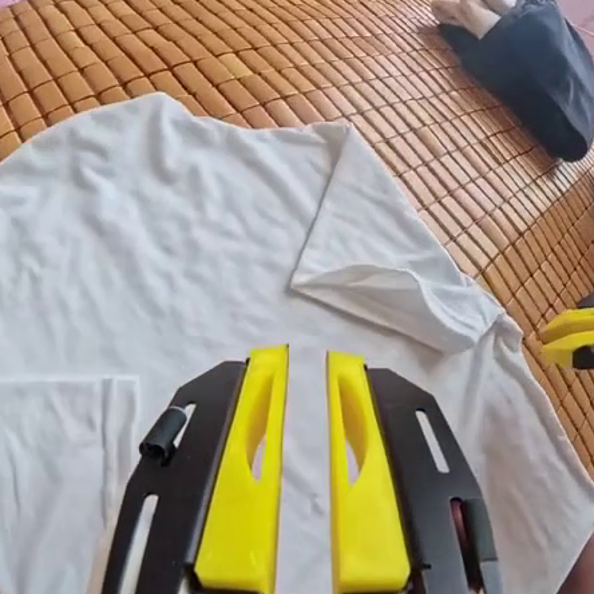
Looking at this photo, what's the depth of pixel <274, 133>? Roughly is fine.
~13 inches

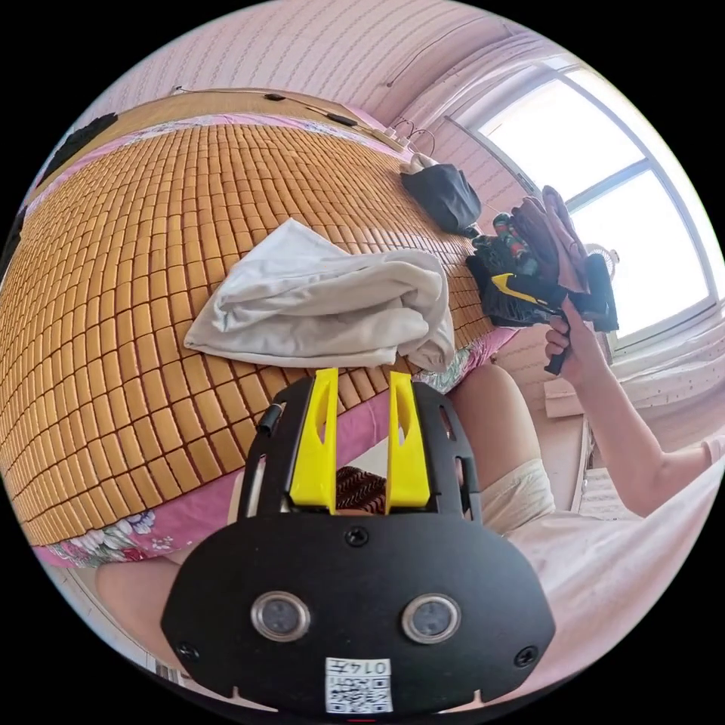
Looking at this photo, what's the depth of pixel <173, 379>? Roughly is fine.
~7 inches

